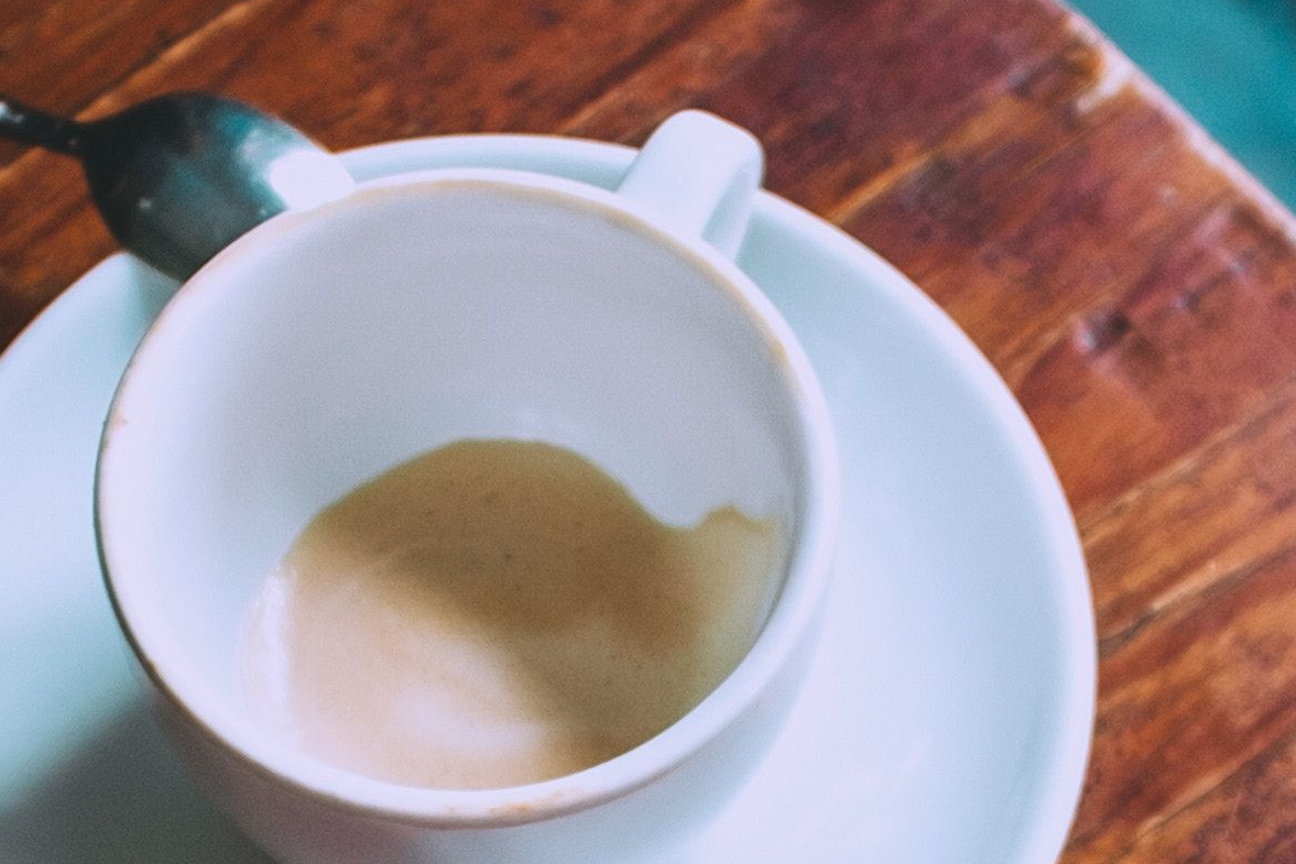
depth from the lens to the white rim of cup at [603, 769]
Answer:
Roughly 584 mm from the viewpoint.
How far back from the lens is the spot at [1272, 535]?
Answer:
Somewhere near 671 mm.
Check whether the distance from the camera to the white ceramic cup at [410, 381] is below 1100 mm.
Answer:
Yes
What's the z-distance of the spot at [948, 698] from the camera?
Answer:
Its depth is about 645 mm.
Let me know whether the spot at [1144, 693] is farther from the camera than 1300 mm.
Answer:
No
